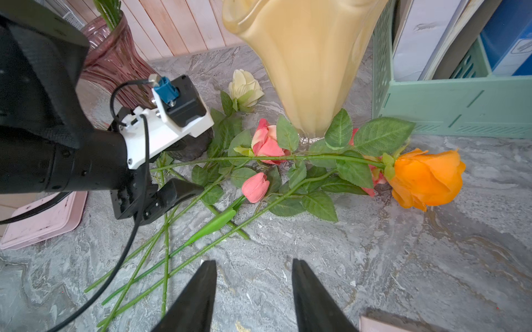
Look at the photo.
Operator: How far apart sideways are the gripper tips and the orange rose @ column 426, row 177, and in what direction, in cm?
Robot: Probably 17.6 cm to the right.
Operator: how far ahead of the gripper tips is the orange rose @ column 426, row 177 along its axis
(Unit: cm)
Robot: Roughly 10.6 cm.
